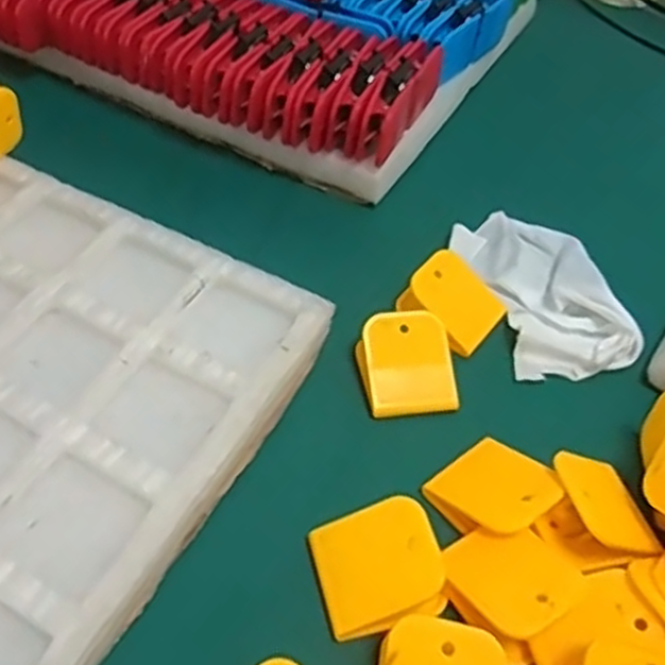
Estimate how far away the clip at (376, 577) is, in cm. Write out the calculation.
Edge pixels: (320, 591), (439, 546)
Physical size ≈ 5.7 cm
Size in pixels = √((439 - 320)² + (591 - 546)²) = 127 px
Focal length ≈ 800 px
Distance from the camera = focal length · physical size / size in pixels = 800 · 5.7 / 127 = 35.9 cm
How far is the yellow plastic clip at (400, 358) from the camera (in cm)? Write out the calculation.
Edge pixels: (405, 311), (405, 417)
Physical size ≈ 5.9 cm
Size in pixels = 417 - 311 = 106 px
Distance from the camera = focal length · physical size / size in pixels = 800 · 5.9 / 106 = 44.5 cm
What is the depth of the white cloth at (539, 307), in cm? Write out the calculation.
Edge pixels: (495, 212), (582, 380)
Physical size ≈ 11.9 cm
Size in pixels = √((582 - 495)² + (380 - 212)²) = 189 px
Distance from the camera = focal length · physical size / size in pixels = 800 · 11.9 / 189 = 50.4 cm
